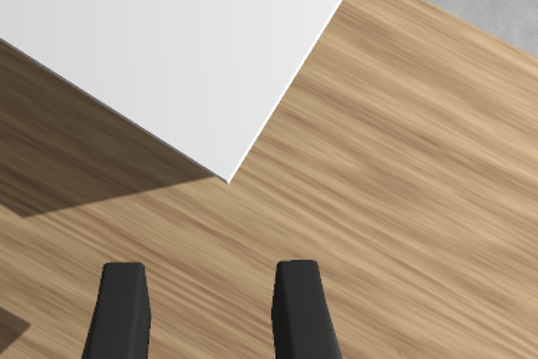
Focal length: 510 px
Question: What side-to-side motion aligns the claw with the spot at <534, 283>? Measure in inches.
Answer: 5.2 in to the right

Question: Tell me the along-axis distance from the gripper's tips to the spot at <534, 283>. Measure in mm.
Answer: approximately 45 mm

